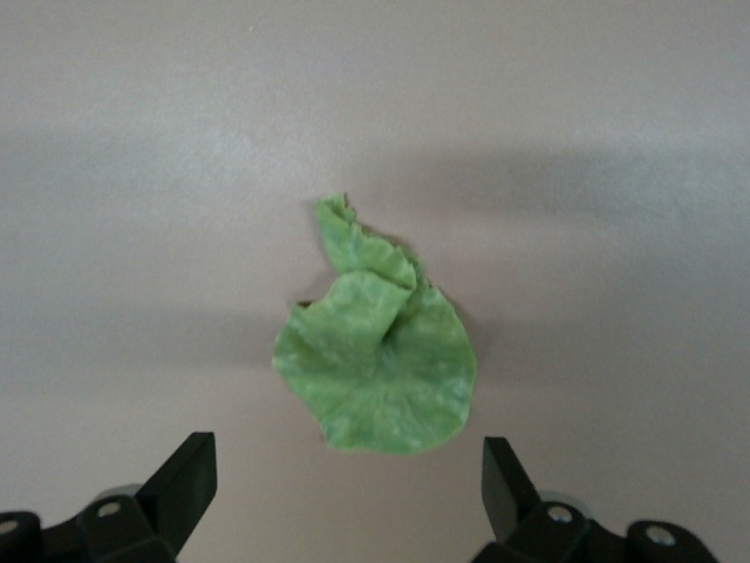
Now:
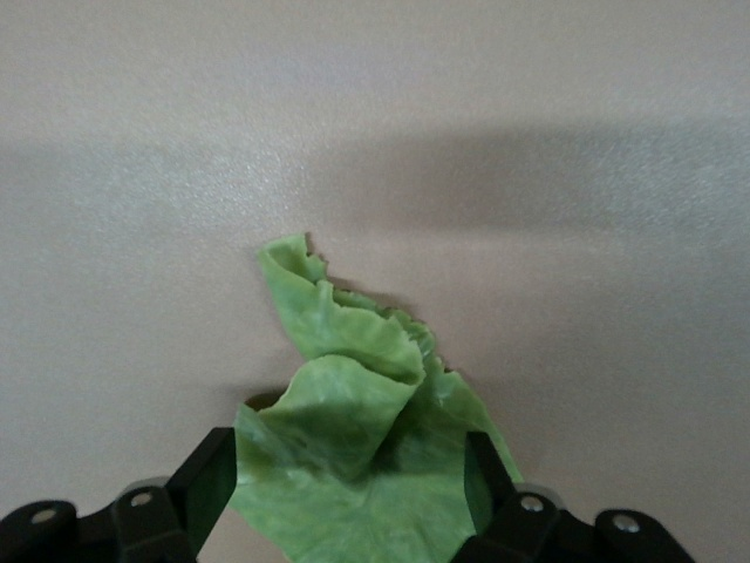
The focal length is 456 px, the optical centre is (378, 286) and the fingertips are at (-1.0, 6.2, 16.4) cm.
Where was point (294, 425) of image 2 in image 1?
[330, 318]
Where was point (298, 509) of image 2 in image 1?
[327, 377]
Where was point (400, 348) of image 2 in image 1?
[402, 269]
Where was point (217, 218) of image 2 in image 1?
[285, 181]
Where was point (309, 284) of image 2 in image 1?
[346, 225]
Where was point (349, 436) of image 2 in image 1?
[367, 325]
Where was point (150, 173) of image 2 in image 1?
[242, 148]
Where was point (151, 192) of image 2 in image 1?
[241, 161]
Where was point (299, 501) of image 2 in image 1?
[328, 372]
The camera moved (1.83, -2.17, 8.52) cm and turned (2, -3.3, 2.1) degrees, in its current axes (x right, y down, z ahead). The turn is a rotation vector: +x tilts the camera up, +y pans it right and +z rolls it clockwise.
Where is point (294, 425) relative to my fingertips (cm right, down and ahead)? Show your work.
In image 1: (330, 318)
Lens distortion: small
Corrected for the turn = (330, 318) rotated by (-2, 3.3, -2.1) degrees = (358, 335)
Shift in y = 335 - 425 = -90 px
Pixels from centre = 335 - 286 = 49 px
Depth = (focal length · move down - pixels from centre · move ahead) / shift = (456 · (-2.17) - 49 · 8.52) / (-90) = (-989.52 - 417.48) / (-90) = -1407 / (-90) = 15.6 cm
Right of the camera = (x - centre x) · depth / focal length = (294 - 378) · 15.6 / 456 = -2.9 cm
Down from the camera = (y - centre y) · depth / focal length = (425 - 286) · 15.6 / 456 = 4.8 cm
Offset = (right, down, depth) - fingertips = (-2.9, 4.8, 15.6) - (-1.0, 6.2, 16.4) = (-1.9, -1.4, -0.8) cm
Is that point where the fingertips would close? maybe
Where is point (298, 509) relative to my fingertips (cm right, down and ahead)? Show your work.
In image 1: (327, 377)
Lens distortion: small
Corrected for the turn = (327, 377) rotated by (-2, 3.3, -2.1) degrees = (357, 395)
Shift in y = 395 - 509 = -114 px
Pixels from centre = 395 - 286 = 109 px
Depth = (focal length · move down - pixels from centre · move ahead) / shift = (456 · (-2.17) - 109 · 8.52) / (-114) = (-989.52 - 928.68) / (-114) = -1918.2 / (-114) = 16.8 cm
Right of the camera = (x - centre x) · depth / focal length = (298 - 378) · 16.8 / 456 = -2.9 cm
Down from the camera = (y - centre y) · depth / focal length = (509 - 286) · 16.8 / 456 = 8.2 cm
Offset = (right, down, depth) - fingertips = (-2.9, 8.2, 16.8) - (-1.0, 6.2, 16.4) = (-1.9, 2.0, 0.4) cm
Is that point where the fingertips would close? no
